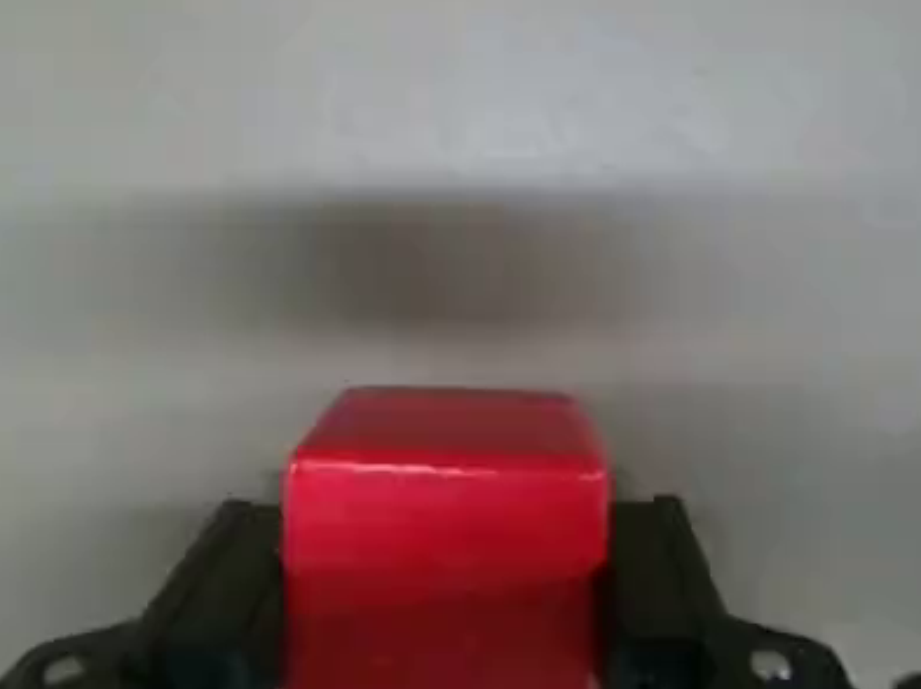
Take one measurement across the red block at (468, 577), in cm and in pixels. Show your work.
Real size: about 4.2 cm
Opposite edges: (285, 573), (594, 580)
Size in pixels = sqrt((594 - 285)^2 + (580 - 573)^2) = 309 px
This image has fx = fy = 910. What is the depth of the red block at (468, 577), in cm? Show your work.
Distance from the camera = focal length * real size / size in pixels = 910 * 4.2 / 309 = 12.4 cm
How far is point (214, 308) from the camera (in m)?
0.183
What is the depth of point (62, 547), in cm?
18.4
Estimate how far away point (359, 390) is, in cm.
17.8
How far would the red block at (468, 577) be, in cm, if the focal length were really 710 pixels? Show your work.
Distance from the camera = focal length * real size / size in pixels = 710 * 4.2 / 309 = 9.7 cm
